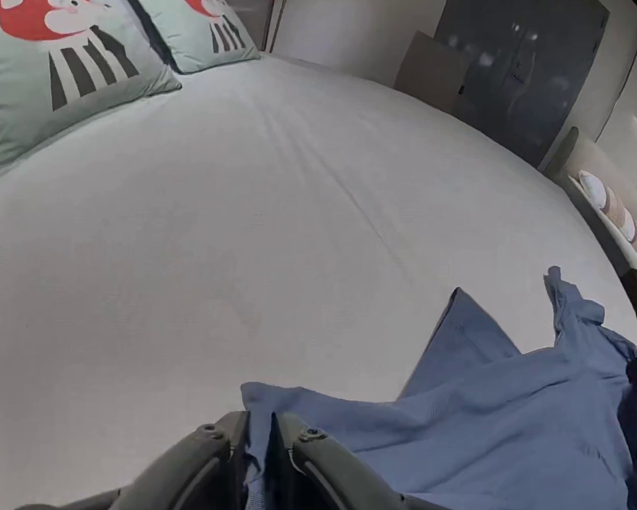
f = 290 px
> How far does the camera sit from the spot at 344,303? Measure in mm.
~237 mm
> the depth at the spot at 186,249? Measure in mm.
~229 mm
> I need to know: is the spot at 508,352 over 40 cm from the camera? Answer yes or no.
No
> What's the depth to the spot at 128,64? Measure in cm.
~37.6 cm
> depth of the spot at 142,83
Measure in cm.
~41.9 cm
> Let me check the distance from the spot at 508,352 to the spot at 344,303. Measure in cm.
~16.4 cm
